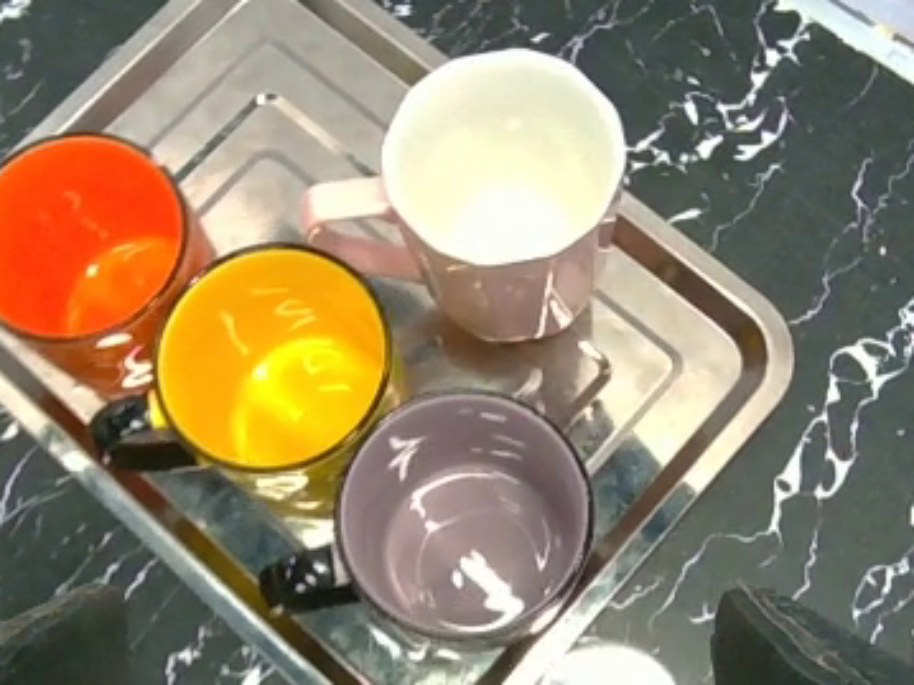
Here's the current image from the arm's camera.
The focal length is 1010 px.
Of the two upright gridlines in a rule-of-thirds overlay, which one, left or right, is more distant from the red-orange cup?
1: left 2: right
2
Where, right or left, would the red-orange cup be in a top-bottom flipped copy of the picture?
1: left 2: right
1
